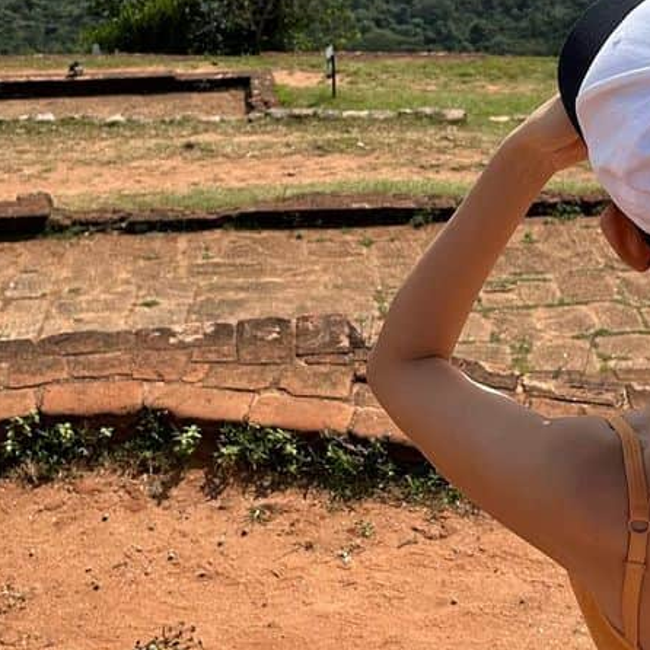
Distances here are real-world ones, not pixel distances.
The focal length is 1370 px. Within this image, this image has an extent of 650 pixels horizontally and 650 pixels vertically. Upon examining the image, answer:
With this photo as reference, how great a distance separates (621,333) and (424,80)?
11.1 meters

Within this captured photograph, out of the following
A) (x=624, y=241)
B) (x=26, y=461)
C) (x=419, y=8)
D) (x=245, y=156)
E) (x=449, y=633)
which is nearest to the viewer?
(x=624, y=241)

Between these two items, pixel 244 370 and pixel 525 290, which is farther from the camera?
pixel 525 290

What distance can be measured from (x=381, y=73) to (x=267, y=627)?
14542 millimetres

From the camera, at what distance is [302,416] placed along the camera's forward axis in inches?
183

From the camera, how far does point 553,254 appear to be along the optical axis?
25.1 ft

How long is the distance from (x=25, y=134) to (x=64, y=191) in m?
2.51

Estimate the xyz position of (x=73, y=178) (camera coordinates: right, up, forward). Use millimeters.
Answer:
(-2024, 1184, 10992)

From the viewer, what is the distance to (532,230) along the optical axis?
8.05 m

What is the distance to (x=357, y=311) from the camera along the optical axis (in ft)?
23.0

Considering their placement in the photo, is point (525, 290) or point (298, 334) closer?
point (298, 334)

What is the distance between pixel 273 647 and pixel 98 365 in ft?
5.28

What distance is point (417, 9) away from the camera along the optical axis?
198 ft

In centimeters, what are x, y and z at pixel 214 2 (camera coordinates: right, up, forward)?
(-239, 698, 2910)

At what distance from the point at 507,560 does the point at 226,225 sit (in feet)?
15.2

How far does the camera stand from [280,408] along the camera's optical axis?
15.4 feet

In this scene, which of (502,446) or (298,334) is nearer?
(502,446)

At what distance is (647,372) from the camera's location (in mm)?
5597

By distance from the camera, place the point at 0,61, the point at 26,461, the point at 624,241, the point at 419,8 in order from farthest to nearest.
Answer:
the point at 419,8 > the point at 0,61 > the point at 26,461 > the point at 624,241

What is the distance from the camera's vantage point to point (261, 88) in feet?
49.8

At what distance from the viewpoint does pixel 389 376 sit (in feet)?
6.03

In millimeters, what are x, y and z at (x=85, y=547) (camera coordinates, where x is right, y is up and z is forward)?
(-731, -673, 4284)

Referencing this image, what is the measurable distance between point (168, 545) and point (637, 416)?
2.80m
